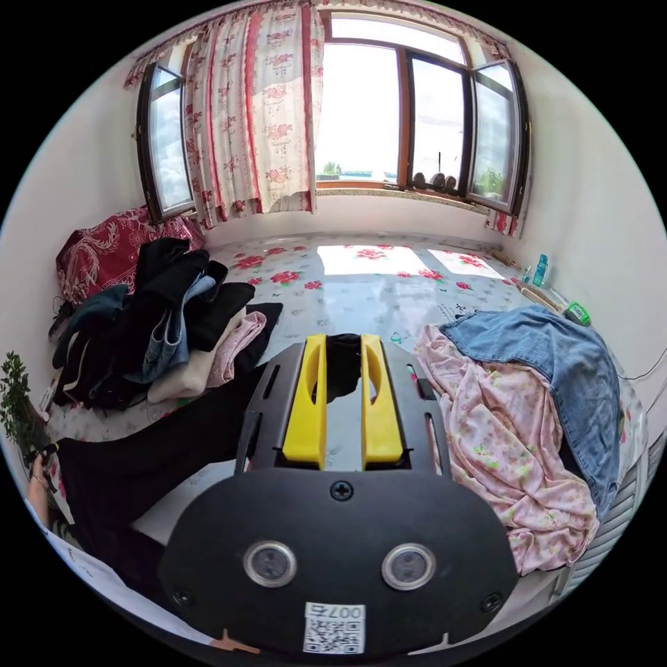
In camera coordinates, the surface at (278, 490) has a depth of 0.043 metres.
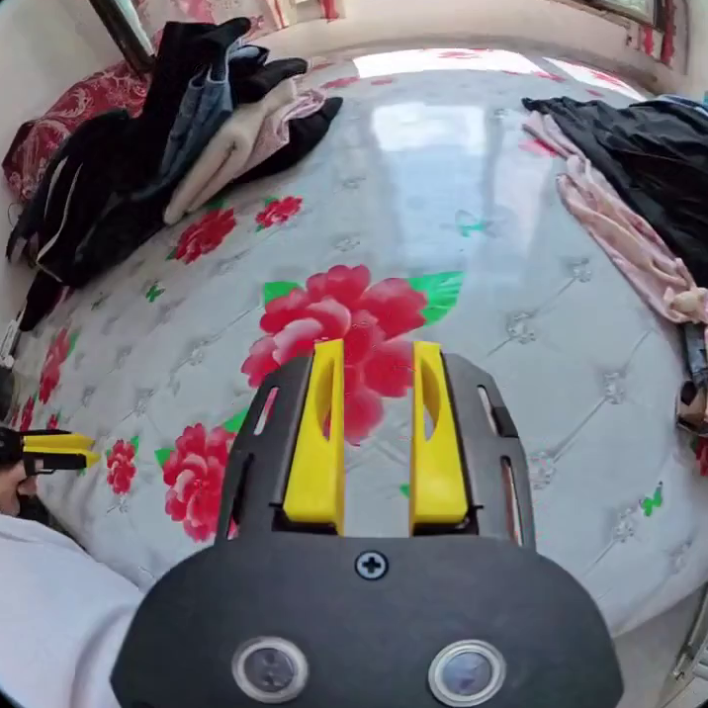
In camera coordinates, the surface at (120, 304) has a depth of 0.453 metres.
